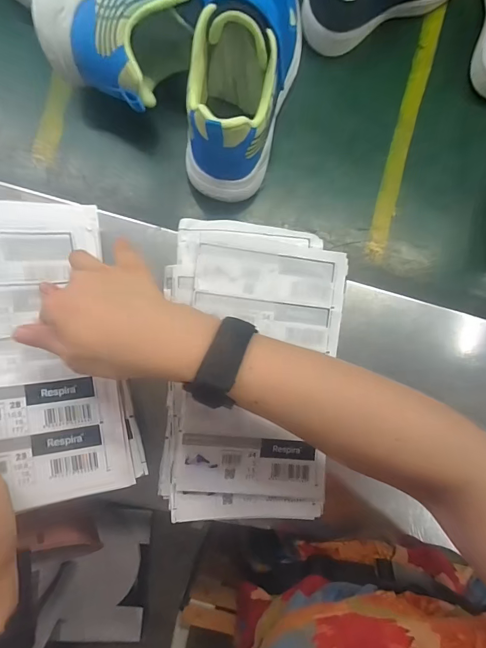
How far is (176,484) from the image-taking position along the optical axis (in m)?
0.324

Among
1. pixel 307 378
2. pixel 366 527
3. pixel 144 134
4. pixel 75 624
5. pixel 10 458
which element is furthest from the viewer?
pixel 75 624

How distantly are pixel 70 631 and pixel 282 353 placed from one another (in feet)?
3.411

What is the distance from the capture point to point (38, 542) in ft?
1.318

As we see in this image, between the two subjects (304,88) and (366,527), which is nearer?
(366,527)

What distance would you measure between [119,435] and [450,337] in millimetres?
358

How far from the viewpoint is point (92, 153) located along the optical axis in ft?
1.347

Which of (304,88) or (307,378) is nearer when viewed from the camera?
(307,378)

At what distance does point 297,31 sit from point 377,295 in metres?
0.277

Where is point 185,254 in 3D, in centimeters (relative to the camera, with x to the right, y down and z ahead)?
(-5.0, -5.9, 35.8)

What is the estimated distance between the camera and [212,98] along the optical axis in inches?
15.45

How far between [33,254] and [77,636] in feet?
3.171

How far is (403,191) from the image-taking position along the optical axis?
16.50 inches

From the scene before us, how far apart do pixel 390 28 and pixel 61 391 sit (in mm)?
511

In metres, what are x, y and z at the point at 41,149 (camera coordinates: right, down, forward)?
(-0.192, -0.162, 0.405)

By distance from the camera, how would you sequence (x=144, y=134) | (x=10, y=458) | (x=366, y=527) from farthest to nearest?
(x=144, y=134) → (x=366, y=527) → (x=10, y=458)

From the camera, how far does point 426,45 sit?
1.451 feet

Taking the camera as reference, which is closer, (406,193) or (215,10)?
(215,10)

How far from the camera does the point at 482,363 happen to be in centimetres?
39.1

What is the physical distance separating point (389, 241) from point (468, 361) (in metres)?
0.163

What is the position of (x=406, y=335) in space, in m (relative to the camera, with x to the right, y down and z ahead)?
(0.182, 0.016, 0.392)

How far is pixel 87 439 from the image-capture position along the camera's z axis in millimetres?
324

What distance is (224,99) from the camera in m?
0.391
